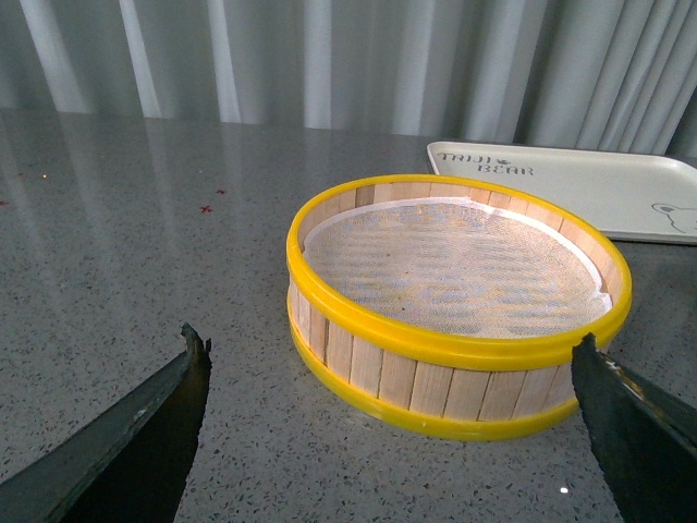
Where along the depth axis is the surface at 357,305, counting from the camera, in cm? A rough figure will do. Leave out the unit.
22

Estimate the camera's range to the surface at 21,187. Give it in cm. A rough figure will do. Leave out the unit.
48

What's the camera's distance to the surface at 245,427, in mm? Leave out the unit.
233

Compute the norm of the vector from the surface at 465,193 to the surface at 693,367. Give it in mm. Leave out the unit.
207

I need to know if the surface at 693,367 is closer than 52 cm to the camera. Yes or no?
yes

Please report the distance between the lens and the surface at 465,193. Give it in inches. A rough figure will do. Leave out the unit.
15

